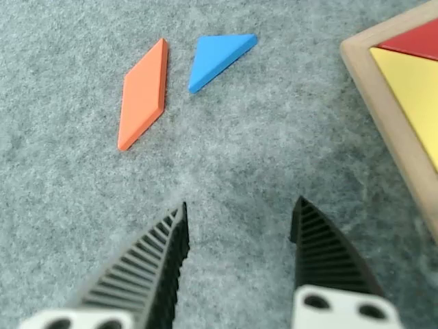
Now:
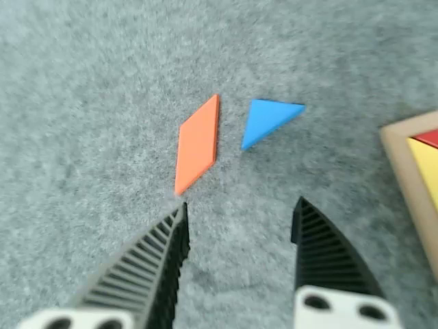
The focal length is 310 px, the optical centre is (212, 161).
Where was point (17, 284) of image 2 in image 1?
out of view
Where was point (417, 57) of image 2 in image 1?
out of view
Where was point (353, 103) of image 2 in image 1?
[310, 26]
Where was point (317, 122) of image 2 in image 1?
[271, 53]
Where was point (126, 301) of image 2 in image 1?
on the gripper
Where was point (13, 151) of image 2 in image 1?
out of view
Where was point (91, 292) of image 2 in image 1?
on the gripper
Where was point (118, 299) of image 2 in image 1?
on the gripper
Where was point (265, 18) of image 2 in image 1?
out of view
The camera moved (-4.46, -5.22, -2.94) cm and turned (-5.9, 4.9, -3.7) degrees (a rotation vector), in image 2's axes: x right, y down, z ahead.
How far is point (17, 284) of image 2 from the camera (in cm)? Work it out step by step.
Match in image 1: out of view, so can't triangulate
Depth by eye ≈ 23.2 cm
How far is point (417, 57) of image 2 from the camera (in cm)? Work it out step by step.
Match in image 1: out of view, so can't triangulate
Depth by eye ≈ 18.7 cm
